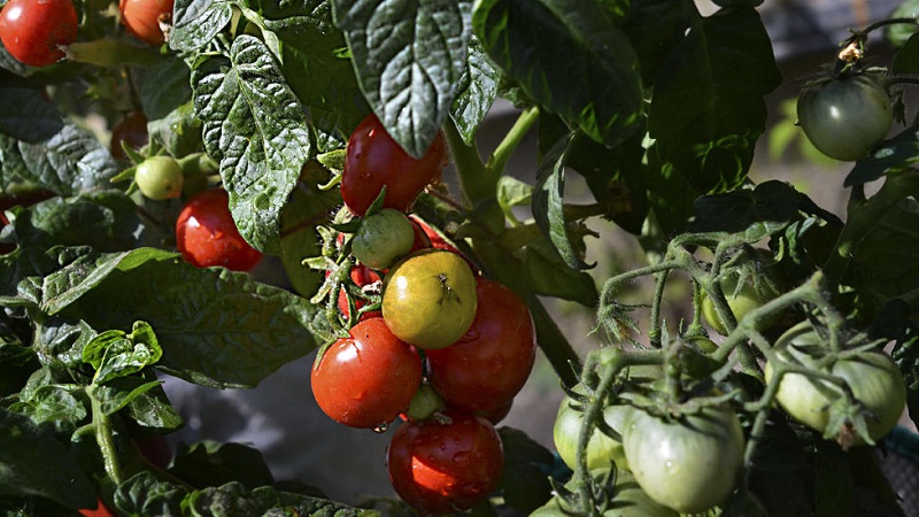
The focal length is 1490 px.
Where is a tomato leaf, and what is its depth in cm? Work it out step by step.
Position in the image: (205, 318)
Endpoints: (85, 293), (315, 346)
Span in pixels = √((315 − 85)² + (346 − 293)²) = 236 px
Actual span ≈ 8.7 cm
Depth = focal length × actual span ÷ span in pixels = 1490 × 8.7 ÷ 236 = 54.9 cm
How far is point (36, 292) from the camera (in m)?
0.543
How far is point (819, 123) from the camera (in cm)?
47.0
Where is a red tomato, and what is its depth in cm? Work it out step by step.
Position in the image: (487, 353)
Endpoints: (457, 407), (517, 295)
Span in pixels = √((517 − 457)² + (407 − 295)²) = 127 px
Actual span ≈ 4.4 cm
Depth = focal length × actual span ÷ span in pixels = 1490 × 4.4 ÷ 127 = 51.6 cm
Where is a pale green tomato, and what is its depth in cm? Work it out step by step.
Position in the image: (383, 239)
Endpoints: (355, 257), (408, 218)
Span in pixels = √((408 − 355)² + (257 − 218)²) = 66 px
Actual span ≈ 2.1 cm
Depth = focal length × actual span ÷ span in pixels = 1490 × 2.1 ÷ 66 = 47.4 cm
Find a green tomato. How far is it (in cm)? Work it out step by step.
Position in the image: (858, 378)
Endpoints: (765, 373), (905, 400)
Span in pixels = √((905 − 765)² + (400 − 373)²) = 143 px
Actual span ≈ 3.9 cm
Depth = focal length × actual span ÷ span in pixels = 1490 × 3.9 ÷ 143 = 40.6 cm
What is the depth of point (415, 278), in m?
0.473
